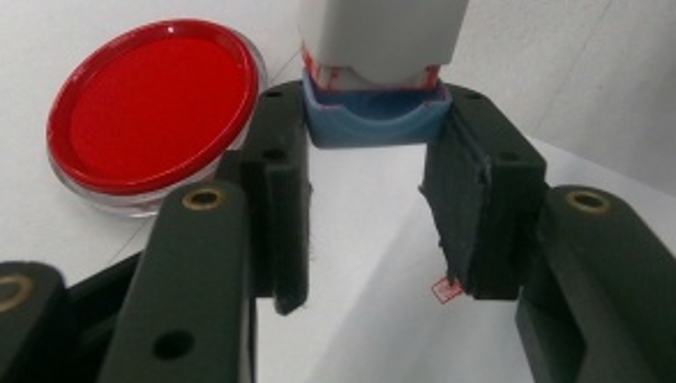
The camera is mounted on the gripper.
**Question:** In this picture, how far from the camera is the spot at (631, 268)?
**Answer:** approx. 6.4 cm

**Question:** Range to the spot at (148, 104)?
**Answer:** approx. 17.1 cm

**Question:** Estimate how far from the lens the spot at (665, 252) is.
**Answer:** approx. 6.7 cm

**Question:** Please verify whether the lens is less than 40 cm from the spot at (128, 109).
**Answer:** yes

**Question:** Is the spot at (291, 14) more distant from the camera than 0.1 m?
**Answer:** yes

